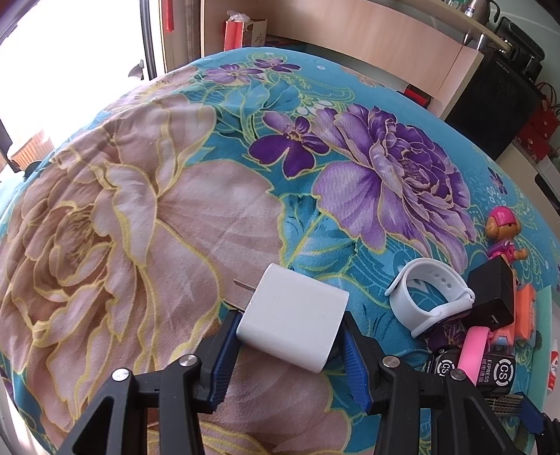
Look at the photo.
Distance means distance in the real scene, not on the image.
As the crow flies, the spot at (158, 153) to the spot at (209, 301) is twelve centimetres.
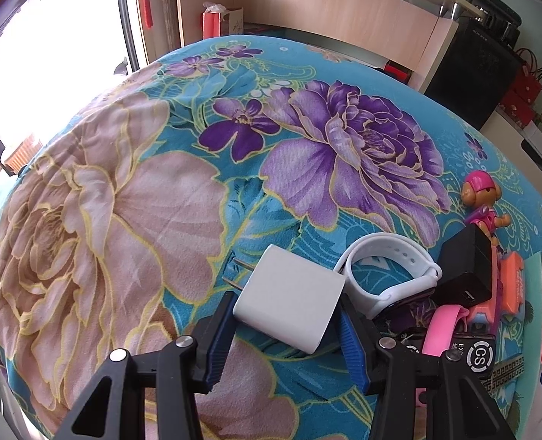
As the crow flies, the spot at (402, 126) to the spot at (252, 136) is seventeen centimetres.
